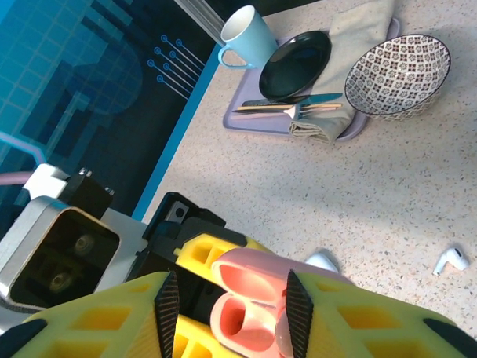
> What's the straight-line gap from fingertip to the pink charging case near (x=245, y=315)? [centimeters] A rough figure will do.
~4 cm.
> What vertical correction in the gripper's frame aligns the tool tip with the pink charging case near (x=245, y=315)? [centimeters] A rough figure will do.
Down 4 cm.
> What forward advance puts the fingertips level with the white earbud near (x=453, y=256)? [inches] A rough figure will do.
~6 in.
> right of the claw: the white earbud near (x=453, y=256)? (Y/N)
Y.
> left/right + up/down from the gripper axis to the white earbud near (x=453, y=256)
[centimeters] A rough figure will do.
Right 22 cm, down 13 cm.
